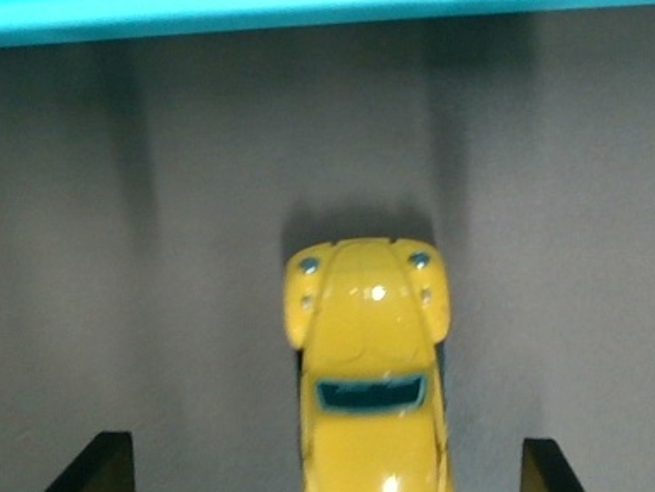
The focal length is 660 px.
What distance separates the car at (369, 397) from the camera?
17.2 centimetres.
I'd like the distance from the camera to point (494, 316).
21.0 centimetres.
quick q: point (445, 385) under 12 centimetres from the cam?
No.
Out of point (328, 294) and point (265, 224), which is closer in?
Point (328, 294).
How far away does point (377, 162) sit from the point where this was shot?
20.0 centimetres.
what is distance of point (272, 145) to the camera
20.0 centimetres.
